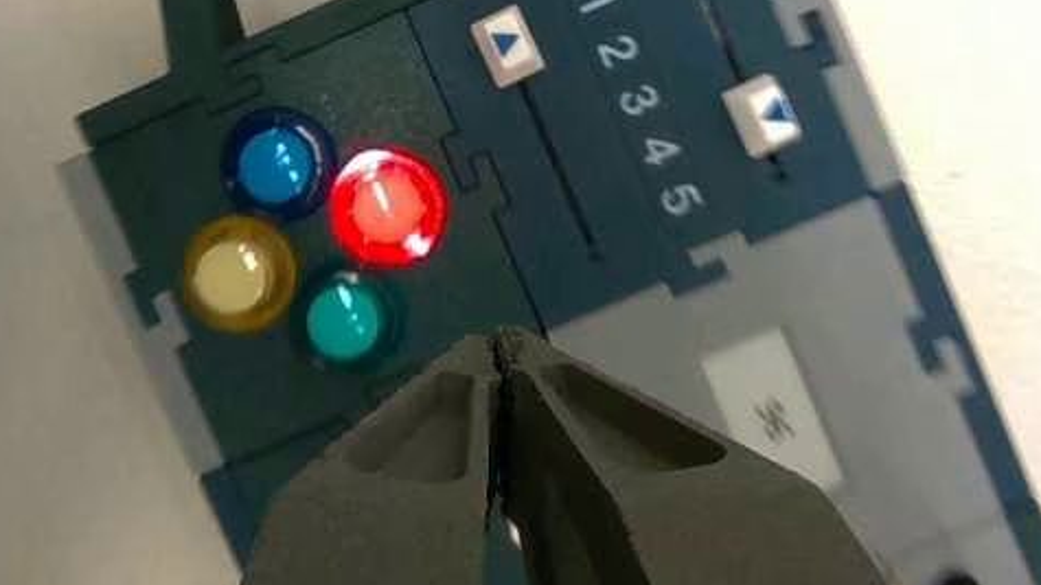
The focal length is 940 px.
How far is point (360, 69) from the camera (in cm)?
26.3
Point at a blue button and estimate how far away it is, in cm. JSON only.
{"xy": [275, 167], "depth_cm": 25.8}
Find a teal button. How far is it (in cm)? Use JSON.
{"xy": [347, 307], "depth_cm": 25.9}
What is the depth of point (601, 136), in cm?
26.2
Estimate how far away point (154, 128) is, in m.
0.27
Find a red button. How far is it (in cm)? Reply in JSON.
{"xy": [386, 189], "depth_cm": 25.9}
